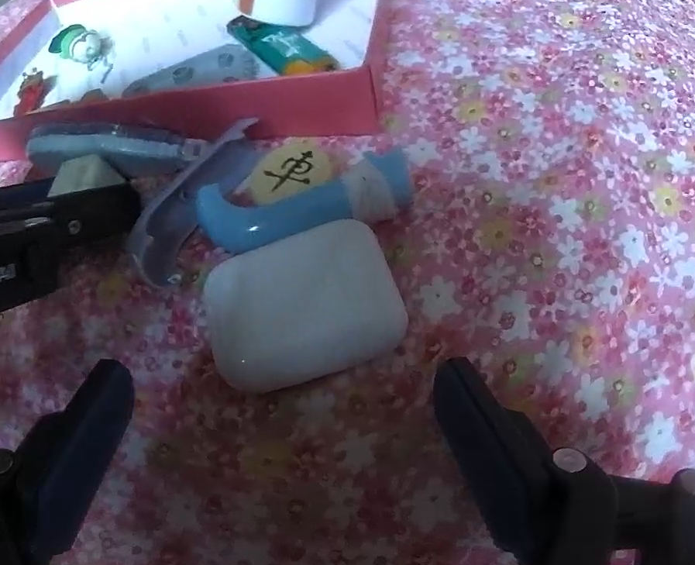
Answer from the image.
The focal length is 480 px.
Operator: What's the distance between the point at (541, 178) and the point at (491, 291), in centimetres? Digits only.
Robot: 5
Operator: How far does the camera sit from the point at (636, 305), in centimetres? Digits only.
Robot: 13
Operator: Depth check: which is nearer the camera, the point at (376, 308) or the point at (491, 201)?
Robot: point at (376, 308)
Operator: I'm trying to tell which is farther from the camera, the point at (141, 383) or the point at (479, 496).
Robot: point at (141, 383)
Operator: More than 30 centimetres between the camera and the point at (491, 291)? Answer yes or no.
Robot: No.
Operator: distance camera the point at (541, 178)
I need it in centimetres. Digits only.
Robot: 16
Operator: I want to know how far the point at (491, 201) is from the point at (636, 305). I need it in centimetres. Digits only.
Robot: 6
